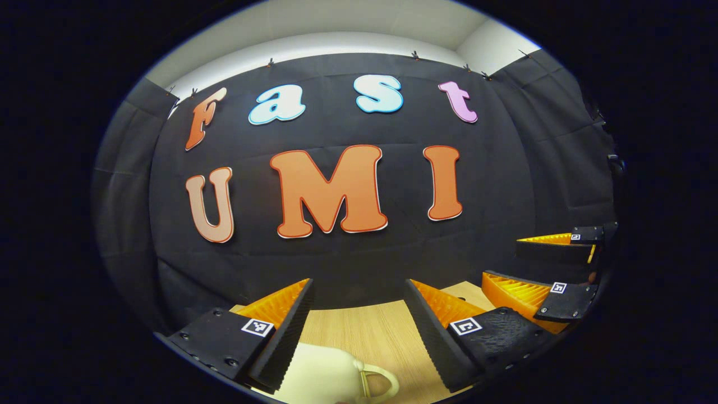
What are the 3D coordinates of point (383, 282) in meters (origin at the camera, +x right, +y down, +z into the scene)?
(0.098, 0.331, 0.613)

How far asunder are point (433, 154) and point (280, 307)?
2.203ft

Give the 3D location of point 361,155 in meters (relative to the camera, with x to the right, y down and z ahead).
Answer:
(0.012, -0.187, 0.572)

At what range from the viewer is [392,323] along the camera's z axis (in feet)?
1.618

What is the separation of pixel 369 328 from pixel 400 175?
0.613 m

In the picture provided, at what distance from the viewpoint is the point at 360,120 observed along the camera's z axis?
56.6 cm

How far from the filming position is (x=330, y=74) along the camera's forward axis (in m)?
0.520

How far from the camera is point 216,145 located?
1.673 feet

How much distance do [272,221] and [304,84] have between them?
0.596m

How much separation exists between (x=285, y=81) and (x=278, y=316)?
0.809m

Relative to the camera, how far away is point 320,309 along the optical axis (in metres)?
0.596

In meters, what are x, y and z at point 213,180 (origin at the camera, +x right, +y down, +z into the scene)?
(-0.552, -0.104, 0.516)

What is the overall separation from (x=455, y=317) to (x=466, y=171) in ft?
2.256

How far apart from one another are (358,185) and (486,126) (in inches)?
26.36

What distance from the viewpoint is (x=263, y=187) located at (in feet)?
1.786

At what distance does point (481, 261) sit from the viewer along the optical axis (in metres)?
0.599

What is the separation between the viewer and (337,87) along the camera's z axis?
1.761ft

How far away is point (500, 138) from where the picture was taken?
57.3 cm
